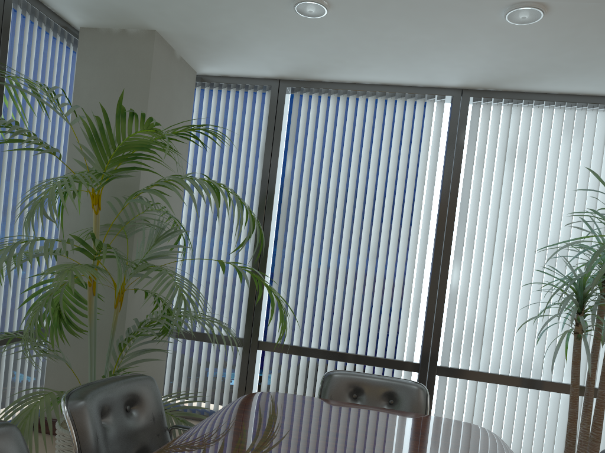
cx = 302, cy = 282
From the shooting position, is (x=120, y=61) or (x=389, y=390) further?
(x=120, y=61)

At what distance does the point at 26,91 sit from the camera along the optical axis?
2948 millimetres

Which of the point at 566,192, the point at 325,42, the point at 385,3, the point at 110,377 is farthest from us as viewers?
the point at 566,192

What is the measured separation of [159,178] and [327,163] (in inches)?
55.8

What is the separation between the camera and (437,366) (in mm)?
4281

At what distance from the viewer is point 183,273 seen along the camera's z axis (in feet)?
15.7

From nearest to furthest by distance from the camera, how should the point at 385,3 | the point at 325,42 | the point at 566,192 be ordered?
1. the point at 385,3
2. the point at 325,42
3. the point at 566,192

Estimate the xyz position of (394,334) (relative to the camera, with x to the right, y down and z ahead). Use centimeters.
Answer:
(78, 45, 441)

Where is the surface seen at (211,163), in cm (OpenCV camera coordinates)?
(-82, -107, 473)

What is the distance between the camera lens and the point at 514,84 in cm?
400

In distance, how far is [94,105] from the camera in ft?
12.6

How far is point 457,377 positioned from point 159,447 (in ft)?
8.65

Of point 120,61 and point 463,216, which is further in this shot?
point 463,216

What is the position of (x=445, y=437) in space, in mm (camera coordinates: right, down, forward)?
(668, 730, 2440)

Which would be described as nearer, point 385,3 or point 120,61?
point 385,3

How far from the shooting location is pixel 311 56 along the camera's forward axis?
3.91 m

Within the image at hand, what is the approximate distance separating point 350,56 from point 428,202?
133cm

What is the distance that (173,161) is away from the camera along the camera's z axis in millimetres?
4293

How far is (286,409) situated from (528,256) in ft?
8.72

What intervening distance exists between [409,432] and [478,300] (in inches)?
86.6

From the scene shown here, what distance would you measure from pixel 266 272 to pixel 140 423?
2256 millimetres

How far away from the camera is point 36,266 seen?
3.93m

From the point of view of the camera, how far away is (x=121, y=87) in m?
3.80
